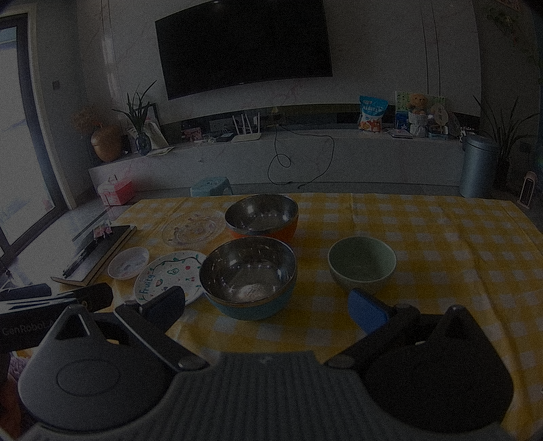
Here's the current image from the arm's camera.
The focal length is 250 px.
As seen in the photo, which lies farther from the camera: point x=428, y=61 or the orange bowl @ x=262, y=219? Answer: My answer is point x=428, y=61.
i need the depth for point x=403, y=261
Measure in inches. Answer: Depth: 15 in.
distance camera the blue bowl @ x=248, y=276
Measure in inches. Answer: Depth: 13 in.
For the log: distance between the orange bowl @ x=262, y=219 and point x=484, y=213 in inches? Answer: Approximately 21 in.
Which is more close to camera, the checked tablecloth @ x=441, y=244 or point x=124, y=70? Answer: I'd say the checked tablecloth @ x=441, y=244.
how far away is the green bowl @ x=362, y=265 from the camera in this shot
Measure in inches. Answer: About 14 in.
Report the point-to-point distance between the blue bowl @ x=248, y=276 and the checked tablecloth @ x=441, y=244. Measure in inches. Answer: About 14 in apart.
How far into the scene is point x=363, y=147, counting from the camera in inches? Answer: Roughly 56 in.
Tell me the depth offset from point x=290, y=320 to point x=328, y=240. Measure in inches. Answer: The gap is 5 in.
